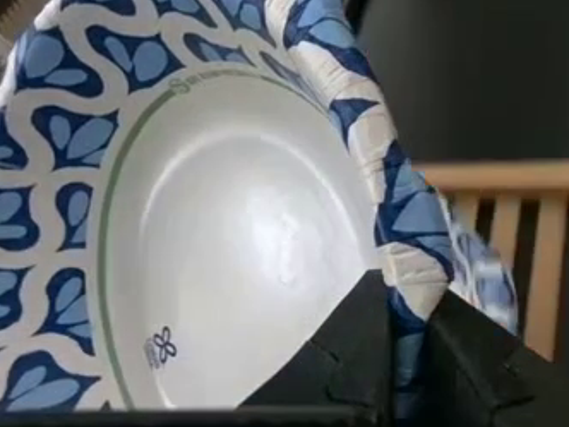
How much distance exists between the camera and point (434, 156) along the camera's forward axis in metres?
0.389

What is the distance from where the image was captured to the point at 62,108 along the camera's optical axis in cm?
18.5

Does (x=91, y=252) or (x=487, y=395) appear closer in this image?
(x=487, y=395)

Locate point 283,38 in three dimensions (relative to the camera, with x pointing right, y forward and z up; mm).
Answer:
(0, 113, 36)

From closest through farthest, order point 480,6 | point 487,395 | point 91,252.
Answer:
point 487,395, point 91,252, point 480,6

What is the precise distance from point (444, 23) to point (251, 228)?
1.204 ft

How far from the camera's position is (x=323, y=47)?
10.2cm

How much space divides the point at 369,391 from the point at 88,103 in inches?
6.06

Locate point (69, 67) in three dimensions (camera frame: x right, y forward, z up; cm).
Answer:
(-6.6, 17.8, 4.5)

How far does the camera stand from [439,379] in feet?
0.246

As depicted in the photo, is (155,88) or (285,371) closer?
(285,371)

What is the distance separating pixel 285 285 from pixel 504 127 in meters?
0.272

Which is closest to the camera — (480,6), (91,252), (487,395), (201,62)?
(487,395)

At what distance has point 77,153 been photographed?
7.56 inches

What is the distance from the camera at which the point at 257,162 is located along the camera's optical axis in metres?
0.170

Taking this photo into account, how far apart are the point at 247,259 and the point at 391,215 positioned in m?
0.090

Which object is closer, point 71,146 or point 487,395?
point 487,395

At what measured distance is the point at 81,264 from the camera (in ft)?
0.643

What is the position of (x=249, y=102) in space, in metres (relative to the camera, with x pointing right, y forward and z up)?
(-0.010, 0.166, 0.033)

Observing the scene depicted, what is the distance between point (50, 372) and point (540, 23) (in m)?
0.405

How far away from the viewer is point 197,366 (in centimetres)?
18.3

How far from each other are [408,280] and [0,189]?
5.86 inches

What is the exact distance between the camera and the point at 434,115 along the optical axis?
16.20 inches
